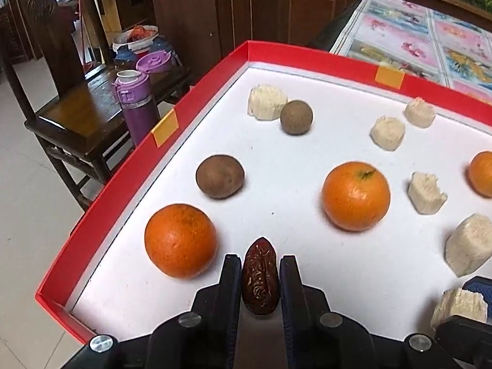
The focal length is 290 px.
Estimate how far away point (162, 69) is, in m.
0.454
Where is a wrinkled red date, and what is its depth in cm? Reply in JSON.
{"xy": [259, 277], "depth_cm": 11.9}
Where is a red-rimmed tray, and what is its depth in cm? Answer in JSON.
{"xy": [211, 75], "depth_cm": 21.4}
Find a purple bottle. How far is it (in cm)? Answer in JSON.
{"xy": [137, 104], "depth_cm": 44.9}
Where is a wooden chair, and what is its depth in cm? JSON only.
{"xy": [73, 113], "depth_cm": 71.6}
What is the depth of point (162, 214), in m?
0.124
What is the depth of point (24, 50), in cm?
240.2
